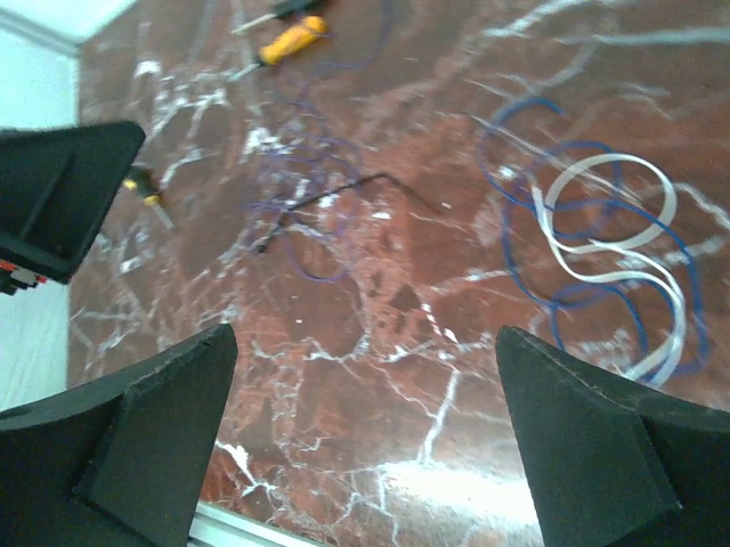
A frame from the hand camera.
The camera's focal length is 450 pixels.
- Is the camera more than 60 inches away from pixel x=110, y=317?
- nope
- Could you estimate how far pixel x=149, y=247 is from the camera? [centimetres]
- I'd estimate 61.0 centimetres.
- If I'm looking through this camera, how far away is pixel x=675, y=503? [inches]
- Close to 2.4 inches.
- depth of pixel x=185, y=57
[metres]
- Pixel x=185, y=57 sits about 0.585 metres away.
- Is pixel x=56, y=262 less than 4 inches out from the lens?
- nope
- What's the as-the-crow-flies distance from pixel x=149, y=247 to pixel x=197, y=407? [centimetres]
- Roughly 56.3 centimetres in a straight line.
